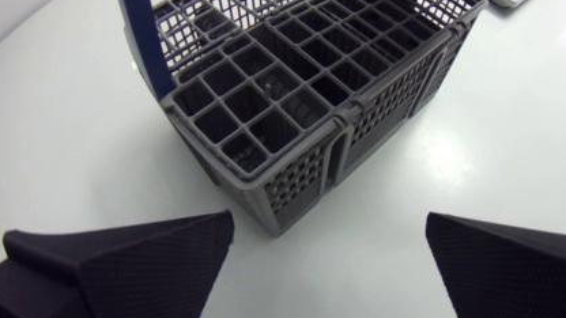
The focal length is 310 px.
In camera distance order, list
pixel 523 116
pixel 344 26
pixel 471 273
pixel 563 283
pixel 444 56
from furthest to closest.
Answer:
1. pixel 523 116
2. pixel 444 56
3. pixel 344 26
4. pixel 471 273
5. pixel 563 283

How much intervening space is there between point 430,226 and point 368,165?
0.501 feet

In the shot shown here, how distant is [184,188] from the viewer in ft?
0.818

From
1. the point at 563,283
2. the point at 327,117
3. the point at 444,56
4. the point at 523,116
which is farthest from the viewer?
the point at 523,116

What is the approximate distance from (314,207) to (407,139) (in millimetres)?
102

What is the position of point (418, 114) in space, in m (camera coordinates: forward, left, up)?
(0.266, -0.125, 0.041)

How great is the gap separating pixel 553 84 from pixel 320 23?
342 mm

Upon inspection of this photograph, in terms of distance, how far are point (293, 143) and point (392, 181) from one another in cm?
14.4

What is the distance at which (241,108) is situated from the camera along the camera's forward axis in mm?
146

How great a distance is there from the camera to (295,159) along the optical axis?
127 mm

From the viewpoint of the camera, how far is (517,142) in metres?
0.245

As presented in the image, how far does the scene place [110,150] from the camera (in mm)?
271

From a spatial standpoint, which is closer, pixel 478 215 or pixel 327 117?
pixel 327 117

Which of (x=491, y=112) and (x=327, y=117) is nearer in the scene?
(x=327, y=117)

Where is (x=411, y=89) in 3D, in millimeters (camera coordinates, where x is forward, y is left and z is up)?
(193, -87, 48)

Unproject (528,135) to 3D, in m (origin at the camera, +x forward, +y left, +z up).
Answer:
(0.247, -0.254, 0.022)

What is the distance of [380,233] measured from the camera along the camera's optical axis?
8.75 inches

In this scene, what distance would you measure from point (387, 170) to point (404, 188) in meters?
0.021

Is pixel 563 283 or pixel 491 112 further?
pixel 491 112

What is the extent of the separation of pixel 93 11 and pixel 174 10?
34.8 cm

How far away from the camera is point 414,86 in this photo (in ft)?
0.633

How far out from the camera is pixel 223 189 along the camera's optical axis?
246mm

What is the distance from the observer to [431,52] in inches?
6.24
